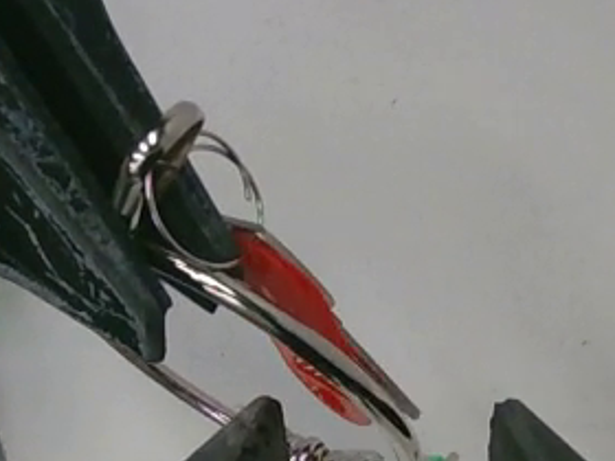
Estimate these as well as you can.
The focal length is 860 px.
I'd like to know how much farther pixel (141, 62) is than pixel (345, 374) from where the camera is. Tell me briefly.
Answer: My estimate is 47.2 centimeters.
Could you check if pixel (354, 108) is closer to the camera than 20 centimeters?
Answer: No.
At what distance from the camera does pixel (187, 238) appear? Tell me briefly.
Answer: Pixel (187, 238) sits about 12.4 centimeters away.
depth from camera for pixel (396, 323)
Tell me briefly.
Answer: About 39.6 centimeters.
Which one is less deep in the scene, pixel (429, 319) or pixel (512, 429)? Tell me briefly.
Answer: I'd say pixel (512, 429).
